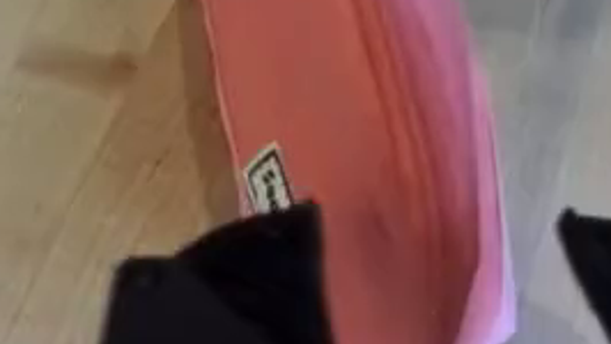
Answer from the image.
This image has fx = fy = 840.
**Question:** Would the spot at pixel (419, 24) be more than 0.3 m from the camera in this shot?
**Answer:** no

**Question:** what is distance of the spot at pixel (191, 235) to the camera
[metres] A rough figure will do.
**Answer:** about 0.29 m

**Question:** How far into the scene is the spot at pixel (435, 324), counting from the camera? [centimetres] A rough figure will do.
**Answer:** about 21 cm

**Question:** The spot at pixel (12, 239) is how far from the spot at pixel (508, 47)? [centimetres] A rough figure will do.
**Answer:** about 20 cm

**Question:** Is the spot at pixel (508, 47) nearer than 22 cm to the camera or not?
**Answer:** no

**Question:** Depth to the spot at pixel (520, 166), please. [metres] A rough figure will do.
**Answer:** about 0.31 m

